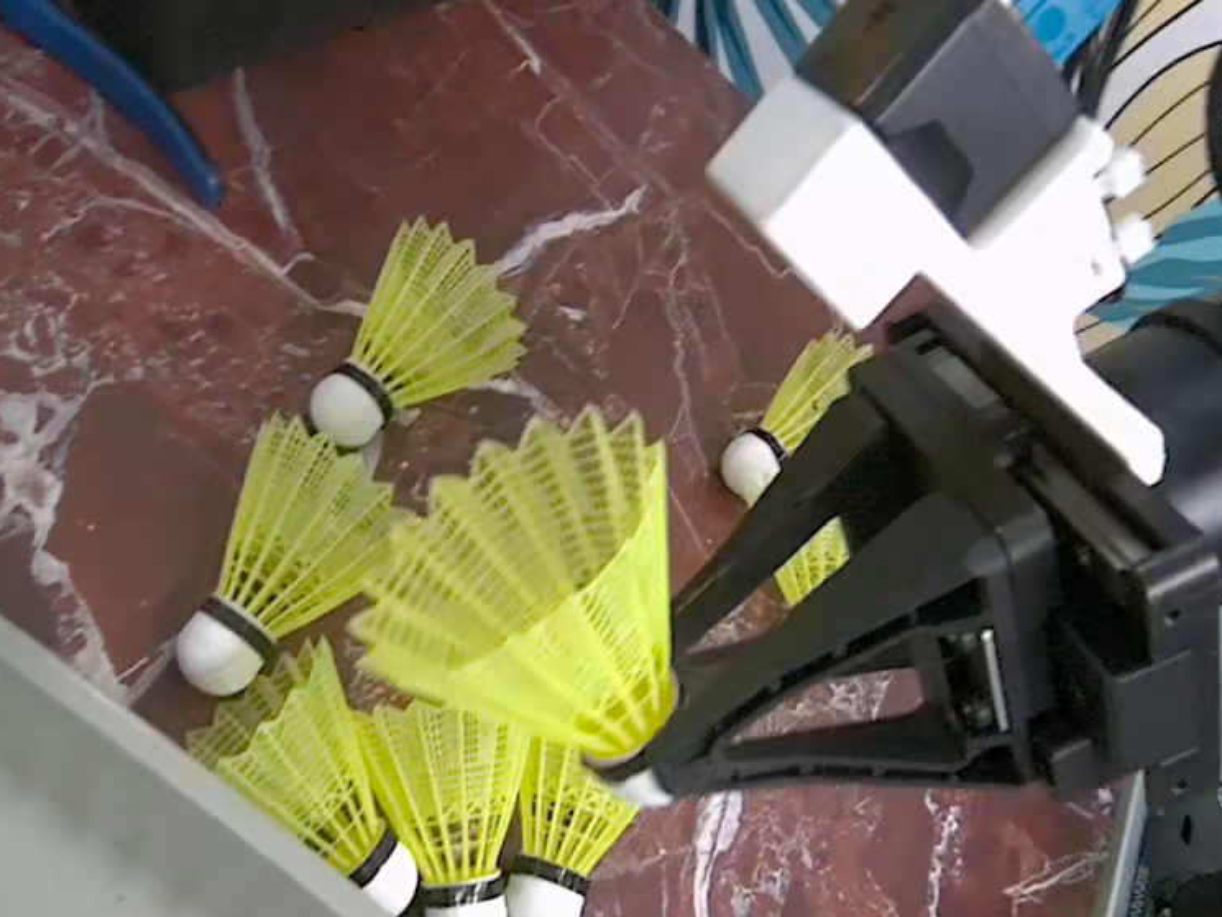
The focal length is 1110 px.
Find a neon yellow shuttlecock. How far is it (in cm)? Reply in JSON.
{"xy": [304, 546], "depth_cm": 34.2}
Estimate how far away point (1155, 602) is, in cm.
18.7
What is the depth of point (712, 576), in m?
0.246
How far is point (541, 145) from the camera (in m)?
0.537
